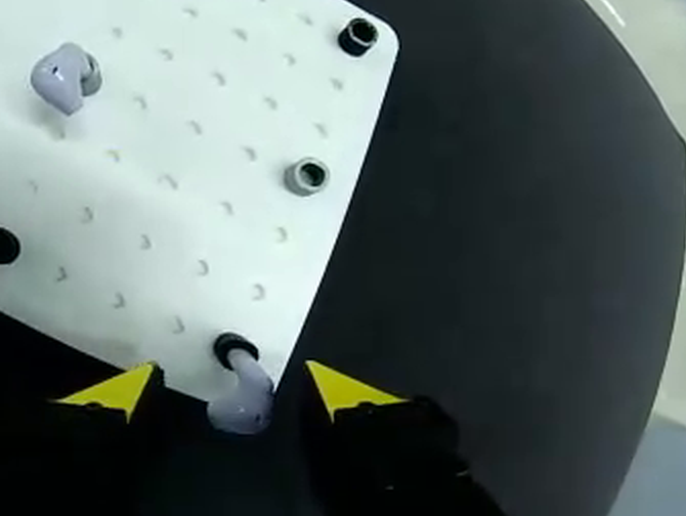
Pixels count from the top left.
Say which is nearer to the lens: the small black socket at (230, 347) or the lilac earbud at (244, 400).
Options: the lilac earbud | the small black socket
the lilac earbud
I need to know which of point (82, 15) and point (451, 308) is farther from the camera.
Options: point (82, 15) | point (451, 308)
point (451, 308)
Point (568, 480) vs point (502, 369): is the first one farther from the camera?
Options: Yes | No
Yes
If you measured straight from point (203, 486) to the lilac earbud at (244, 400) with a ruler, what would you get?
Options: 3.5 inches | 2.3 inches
2.3 inches
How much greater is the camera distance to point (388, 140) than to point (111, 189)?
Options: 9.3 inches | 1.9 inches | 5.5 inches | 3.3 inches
1.9 inches
